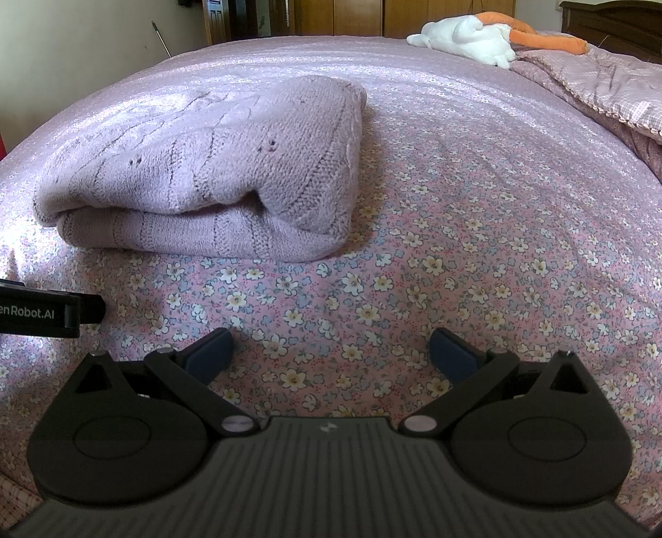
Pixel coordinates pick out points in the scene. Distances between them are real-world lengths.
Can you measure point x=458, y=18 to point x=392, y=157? approx. 1.059 m
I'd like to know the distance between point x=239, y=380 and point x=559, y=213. approx. 0.249 m
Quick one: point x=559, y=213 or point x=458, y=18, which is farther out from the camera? point x=458, y=18
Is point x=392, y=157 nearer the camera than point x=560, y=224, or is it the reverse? point x=560, y=224
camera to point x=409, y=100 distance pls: approx. 0.361 m
